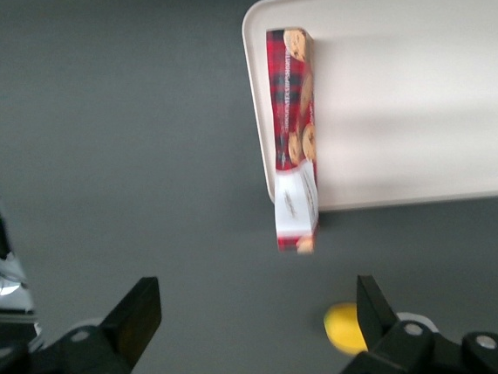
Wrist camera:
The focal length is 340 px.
Prompt: Which way and how far, horizontally and vertically, to line the fingers up with the yellow lemon near (x=343, y=326)?
Response: right by 9.5 centimetres, down by 19.6 centimetres

Prompt: Am I to the right of the red cookie box near (x=292, y=134), meaning I should slide left? Write 1 for yes and 0 for no.
Response: 0

Prompt: left/right + up/down from the gripper's centerline to the cream-white tray near (x=435, y=86)
Response: right by 18.2 centimetres, up by 10.7 centimetres

Prompt: Relative to the claw's center line in the wrist camera, how far up or down is the red cookie box near (x=292, y=134)?
Response: up by 5.8 centimetres

